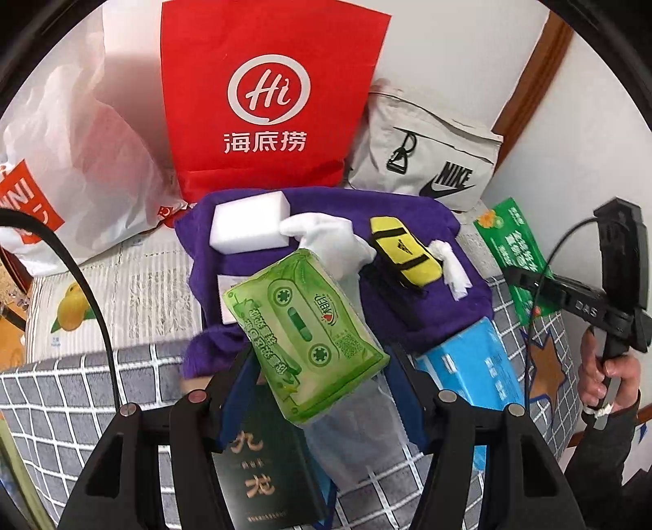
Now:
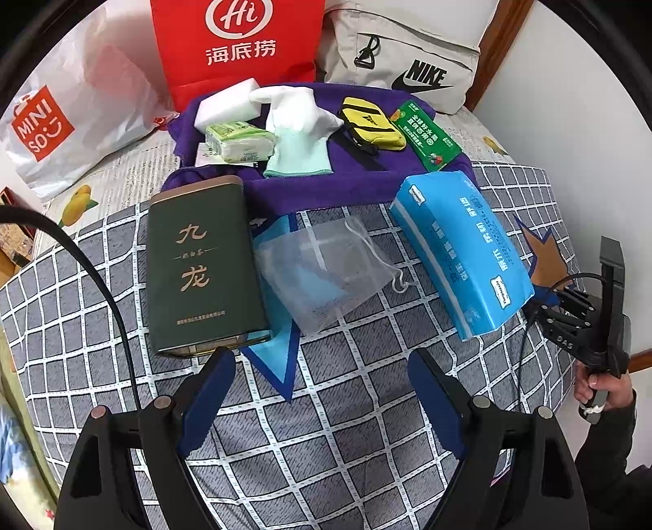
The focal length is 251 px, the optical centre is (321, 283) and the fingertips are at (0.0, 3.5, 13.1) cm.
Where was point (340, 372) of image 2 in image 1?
[368, 511]
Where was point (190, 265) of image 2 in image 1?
[252, 474]
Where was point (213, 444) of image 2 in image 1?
out of view
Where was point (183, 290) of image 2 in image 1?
[250, 496]
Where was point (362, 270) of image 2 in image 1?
[390, 429]
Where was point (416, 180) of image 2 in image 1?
[450, 348]
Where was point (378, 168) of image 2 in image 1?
[412, 322]
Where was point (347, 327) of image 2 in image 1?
[376, 478]
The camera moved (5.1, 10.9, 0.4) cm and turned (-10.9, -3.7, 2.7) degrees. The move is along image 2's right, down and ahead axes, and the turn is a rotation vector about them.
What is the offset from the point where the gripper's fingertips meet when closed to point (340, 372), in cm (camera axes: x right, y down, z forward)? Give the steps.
In image 1: (368, 511)
Lens distortion: too large to triangulate
Depth by eye ≈ 18.8 cm
Right of the camera ≈ 1.4 cm
Down from the camera ≈ 7.0 cm
From the fingertips = (right, down, depth) − fingertips = (1.4, 7.0, 18.8) − (0.0, 3.5, 13.1) = (1.4, 3.5, 5.7) cm
Would closing now pinch that exact spot? no
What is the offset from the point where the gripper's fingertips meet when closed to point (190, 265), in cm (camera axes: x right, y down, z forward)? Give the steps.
In image 1: (252, 474)
Lens distortion: too large to triangulate
Depth by eye ≈ 14.0 cm
Right of the camera ≈ -8.1 cm
Down from the camera ≈ -1.1 cm
From the fingertips = (right, down, depth) − fingertips = (-8.1, -1.1, 14.0) − (0.0, 3.5, 13.1) = (-8.1, -4.6, 0.9) cm
Would closing now pinch that exact spot? no
